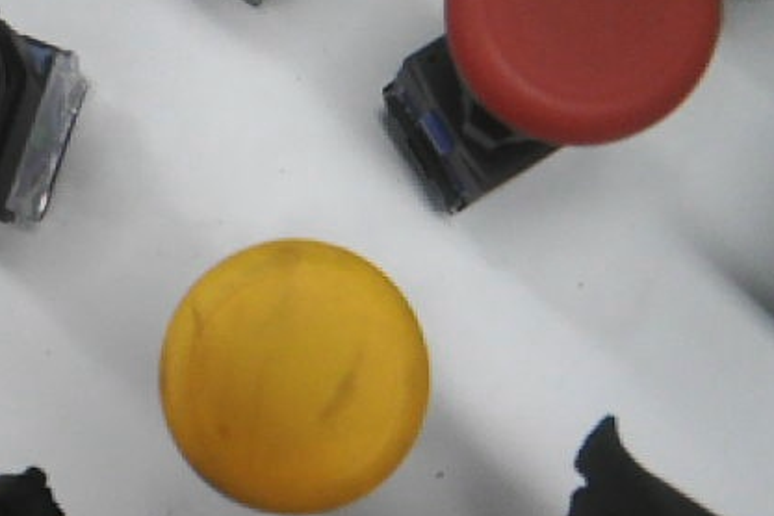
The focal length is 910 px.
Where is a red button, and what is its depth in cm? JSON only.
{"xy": [581, 15], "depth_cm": 12.5}
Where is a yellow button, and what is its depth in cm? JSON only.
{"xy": [294, 364], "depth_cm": 12.5}
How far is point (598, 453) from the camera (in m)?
0.12
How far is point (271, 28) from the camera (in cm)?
20.1
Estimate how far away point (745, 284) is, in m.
0.20
